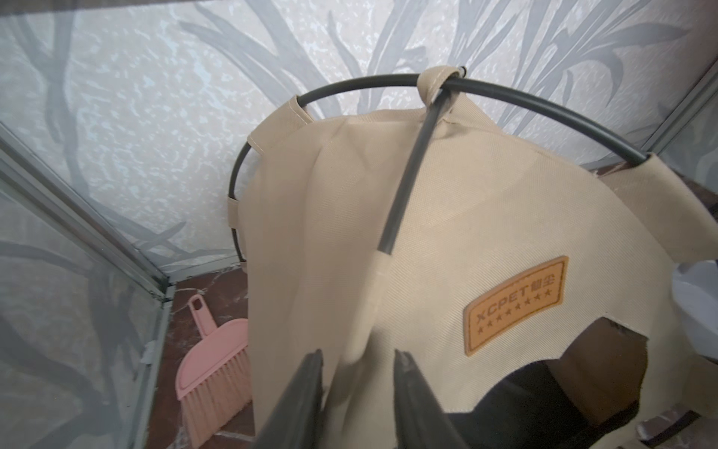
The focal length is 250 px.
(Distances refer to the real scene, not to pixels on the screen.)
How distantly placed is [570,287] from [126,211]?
515mm

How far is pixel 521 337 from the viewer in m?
0.127

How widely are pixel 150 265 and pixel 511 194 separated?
1.808ft

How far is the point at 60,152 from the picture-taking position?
0.297 m

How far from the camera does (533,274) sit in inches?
4.77

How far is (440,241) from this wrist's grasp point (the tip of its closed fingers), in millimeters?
57

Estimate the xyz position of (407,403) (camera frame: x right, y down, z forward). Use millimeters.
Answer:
(14, 47, 69)

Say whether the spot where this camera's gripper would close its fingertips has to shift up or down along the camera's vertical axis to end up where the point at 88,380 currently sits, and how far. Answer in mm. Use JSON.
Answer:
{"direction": "down", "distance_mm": 141}

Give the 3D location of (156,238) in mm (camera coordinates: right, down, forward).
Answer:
(-334, 24, 418)

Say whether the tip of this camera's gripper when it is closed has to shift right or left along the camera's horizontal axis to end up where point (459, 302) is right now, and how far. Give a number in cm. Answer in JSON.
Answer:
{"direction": "right", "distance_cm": 4.3}

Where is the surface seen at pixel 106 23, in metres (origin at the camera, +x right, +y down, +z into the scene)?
(-0.242, -0.180, 0.242)

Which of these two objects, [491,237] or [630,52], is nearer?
[491,237]

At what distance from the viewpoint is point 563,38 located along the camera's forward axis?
403mm

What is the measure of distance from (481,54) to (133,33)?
43.7cm

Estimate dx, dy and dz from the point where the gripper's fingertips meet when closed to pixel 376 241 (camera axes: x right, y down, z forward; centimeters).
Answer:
(0.7, -4.4, 0.5)

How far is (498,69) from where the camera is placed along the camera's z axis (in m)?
0.405

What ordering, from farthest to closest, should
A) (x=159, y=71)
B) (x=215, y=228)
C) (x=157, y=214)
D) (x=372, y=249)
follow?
1. (x=215, y=228)
2. (x=157, y=214)
3. (x=159, y=71)
4. (x=372, y=249)

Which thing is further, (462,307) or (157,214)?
(157,214)

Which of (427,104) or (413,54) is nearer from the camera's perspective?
(427,104)

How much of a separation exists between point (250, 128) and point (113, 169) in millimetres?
180

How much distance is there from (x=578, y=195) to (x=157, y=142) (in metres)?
0.427

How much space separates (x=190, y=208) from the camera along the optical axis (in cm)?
40.1

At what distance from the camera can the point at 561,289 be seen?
0.128 m

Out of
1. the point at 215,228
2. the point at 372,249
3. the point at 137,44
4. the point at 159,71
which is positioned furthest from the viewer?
the point at 215,228

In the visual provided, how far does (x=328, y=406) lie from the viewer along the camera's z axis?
80mm

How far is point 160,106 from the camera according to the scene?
30.0cm
